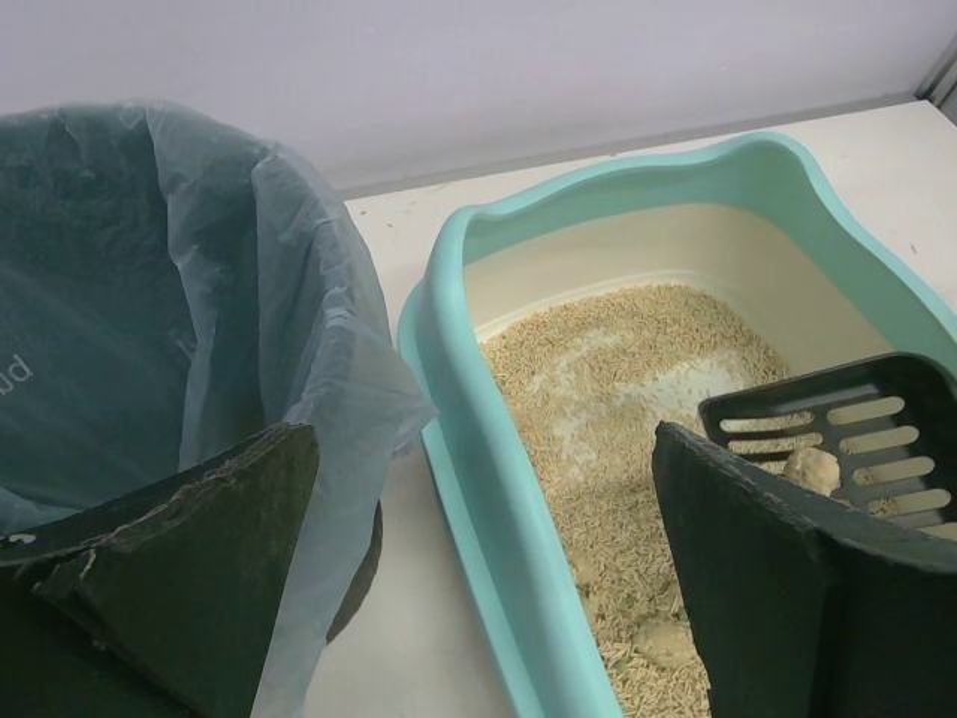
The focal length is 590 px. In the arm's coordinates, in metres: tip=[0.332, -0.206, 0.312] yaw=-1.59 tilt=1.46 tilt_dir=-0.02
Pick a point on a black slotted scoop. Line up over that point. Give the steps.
Black slotted scoop: pixel (882, 412)
Where the gripper would land: (470, 602)
Offset right in the picture: about 0.200 m
Offset up in the picture: about 0.072 m
Picture right, in the arm's axes = (cos(yaw), sin(yaw)) = (cos(-1.59), sin(-1.59)) = (-0.019, -1.000)
Picture up, in the arm's axes = (-sin(yaw), cos(yaw)) = (1.000, -0.019)
Move = offset right * picture right + offset up * picture up = 0.200 * (-0.019, -1.000) + 0.072 * (1.000, -0.019) = (0.068, -0.201) m
Goal = tip + move = (0.332, -0.206) + (0.068, -0.201) = (0.400, -0.407) m
Distance to move = sqrt(0.068^2 + (-0.201)^2) = 0.212 m
Lined up before moving (within 0.02 m)? 0.212 >= 0.02, so no
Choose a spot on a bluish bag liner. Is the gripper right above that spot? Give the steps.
Bluish bag liner: pixel (190, 292)
Where the gripper would land: (470, 602)
Offset right in the picture: about -0.136 m
Offset up in the picture: about 0.110 m
Picture right, in the arm's axes = (cos(yaw), sin(yaw)) = (cos(-1.59), sin(-1.59)) = (-0.019, -1.000)
Picture up, in the arm's axes = (-sin(yaw), cos(yaw)) = (1.000, -0.019)
Move = offset right * picture right + offset up * picture up = -0.136 * (-0.019, -1.000) + 0.110 * (1.000, -0.019) = (0.113, 0.134) m
Goal = tip + move = (0.332, -0.206) + (0.113, 0.134) = (0.445, -0.072) m
Distance to move = sqrt(0.113^2 + 0.134^2) = 0.175 m
Lined up (within 0.02 m)? 0.175 >= 0.02, so no
